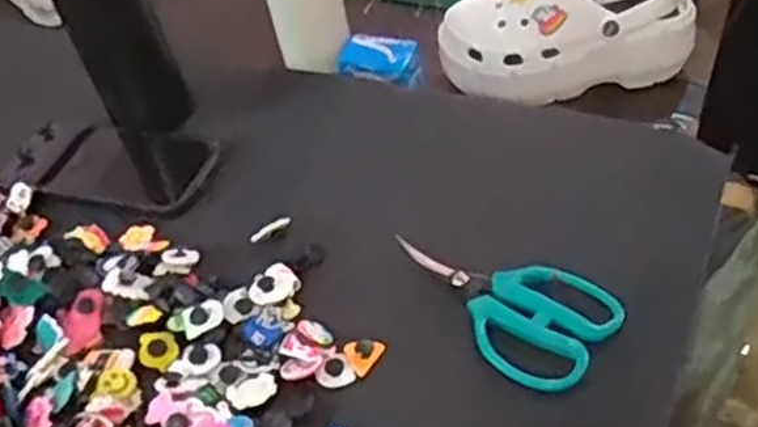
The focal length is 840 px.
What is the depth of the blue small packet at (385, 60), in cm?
76.4
